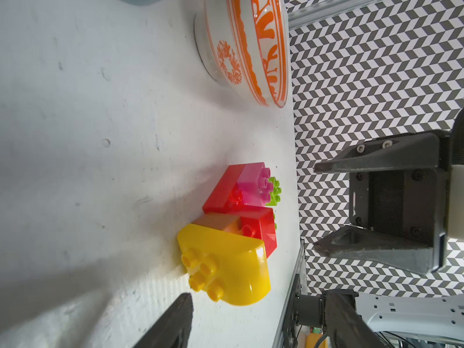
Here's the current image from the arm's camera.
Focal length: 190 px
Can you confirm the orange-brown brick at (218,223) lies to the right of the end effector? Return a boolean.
False
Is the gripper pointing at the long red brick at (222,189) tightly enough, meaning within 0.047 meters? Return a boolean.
True
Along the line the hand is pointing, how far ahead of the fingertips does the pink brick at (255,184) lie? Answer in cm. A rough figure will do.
Looks like 9 centimeters.
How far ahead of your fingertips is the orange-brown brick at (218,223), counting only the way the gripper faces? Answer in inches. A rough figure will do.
Around 2 inches to go.
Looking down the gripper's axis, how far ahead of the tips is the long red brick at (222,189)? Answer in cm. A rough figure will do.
9 centimeters more.
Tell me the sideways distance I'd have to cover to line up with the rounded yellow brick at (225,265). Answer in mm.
14 millimeters to the left, roughly.
